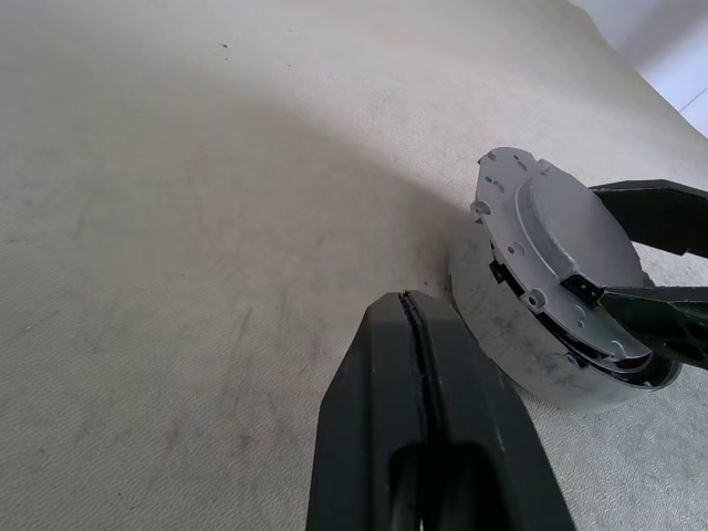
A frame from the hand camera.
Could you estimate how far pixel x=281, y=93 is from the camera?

0.213 m

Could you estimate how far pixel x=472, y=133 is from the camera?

0.272 m

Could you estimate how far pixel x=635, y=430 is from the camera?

0.164 m

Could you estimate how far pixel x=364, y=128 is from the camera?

0.222 m

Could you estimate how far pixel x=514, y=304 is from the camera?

0.135 m

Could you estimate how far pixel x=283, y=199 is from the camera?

0.170 m

